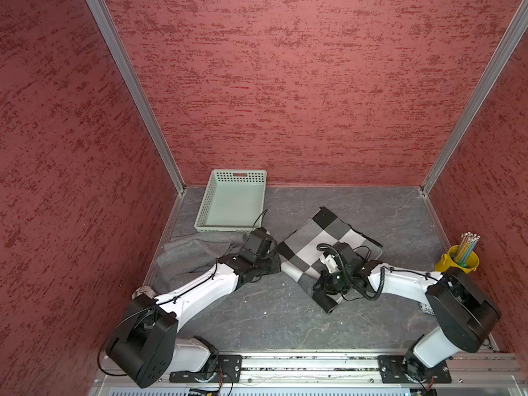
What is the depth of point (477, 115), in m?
0.939
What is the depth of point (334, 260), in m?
0.750
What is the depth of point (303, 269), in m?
0.949
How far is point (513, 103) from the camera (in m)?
0.787
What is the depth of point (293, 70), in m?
0.846
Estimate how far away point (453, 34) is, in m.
0.776
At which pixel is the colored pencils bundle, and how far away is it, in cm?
(468, 241), 84.8 cm
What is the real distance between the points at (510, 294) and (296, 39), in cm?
101.7
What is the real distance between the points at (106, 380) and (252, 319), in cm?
43.6
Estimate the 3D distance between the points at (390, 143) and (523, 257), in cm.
59.5
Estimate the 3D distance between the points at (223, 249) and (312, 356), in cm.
46.9
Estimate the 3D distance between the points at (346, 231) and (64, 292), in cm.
89.9
